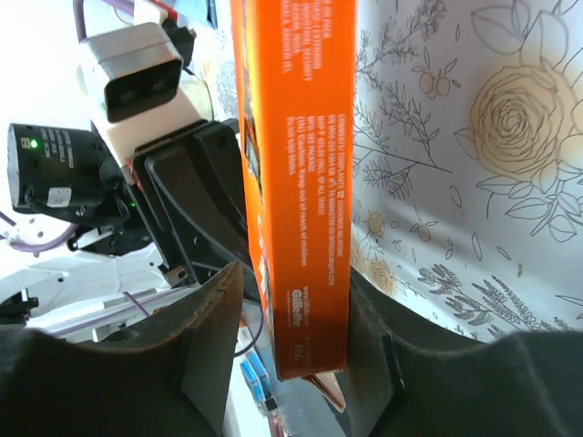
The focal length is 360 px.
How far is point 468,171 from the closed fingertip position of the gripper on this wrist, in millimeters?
89

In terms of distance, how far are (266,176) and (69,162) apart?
0.676 ft

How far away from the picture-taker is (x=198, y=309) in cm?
9.1

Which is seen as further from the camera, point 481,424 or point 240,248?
point 240,248

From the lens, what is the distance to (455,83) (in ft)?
0.49

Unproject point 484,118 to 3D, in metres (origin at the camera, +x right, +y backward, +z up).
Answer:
(0.077, -0.142, 0.041)

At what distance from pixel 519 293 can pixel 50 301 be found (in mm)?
514

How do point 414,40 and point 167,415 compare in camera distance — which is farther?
point 414,40

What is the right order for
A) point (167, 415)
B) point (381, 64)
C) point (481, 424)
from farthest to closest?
point (381, 64), point (167, 415), point (481, 424)

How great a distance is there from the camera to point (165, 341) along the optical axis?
0.216 ft

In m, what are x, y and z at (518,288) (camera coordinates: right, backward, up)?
(0.094, -0.147, -0.027)

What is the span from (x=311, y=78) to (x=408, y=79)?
0.366ft

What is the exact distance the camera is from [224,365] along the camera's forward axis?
9.9 centimetres

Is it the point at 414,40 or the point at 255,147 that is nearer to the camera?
the point at 255,147

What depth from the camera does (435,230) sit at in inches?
7.27

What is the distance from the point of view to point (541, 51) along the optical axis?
116 millimetres

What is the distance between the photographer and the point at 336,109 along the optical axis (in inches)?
3.45

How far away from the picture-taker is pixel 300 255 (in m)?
0.10

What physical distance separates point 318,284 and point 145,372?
0.07 m

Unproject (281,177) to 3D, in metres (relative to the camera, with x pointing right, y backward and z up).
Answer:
(-0.003, -0.093, 0.012)

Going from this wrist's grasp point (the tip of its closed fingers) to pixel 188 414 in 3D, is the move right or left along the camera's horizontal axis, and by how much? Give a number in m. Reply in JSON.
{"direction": "left", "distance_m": 0.019}

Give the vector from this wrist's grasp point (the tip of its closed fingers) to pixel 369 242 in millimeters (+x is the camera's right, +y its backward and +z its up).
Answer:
(56, -103, 5)

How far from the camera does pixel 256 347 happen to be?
926 millimetres

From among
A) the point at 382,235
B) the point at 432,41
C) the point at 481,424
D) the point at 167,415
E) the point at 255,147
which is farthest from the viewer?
the point at 382,235

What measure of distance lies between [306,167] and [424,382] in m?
0.06

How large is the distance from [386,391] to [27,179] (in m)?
0.25

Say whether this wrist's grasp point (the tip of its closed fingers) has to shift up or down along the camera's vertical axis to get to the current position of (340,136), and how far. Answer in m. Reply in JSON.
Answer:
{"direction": "up", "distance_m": 0.041}
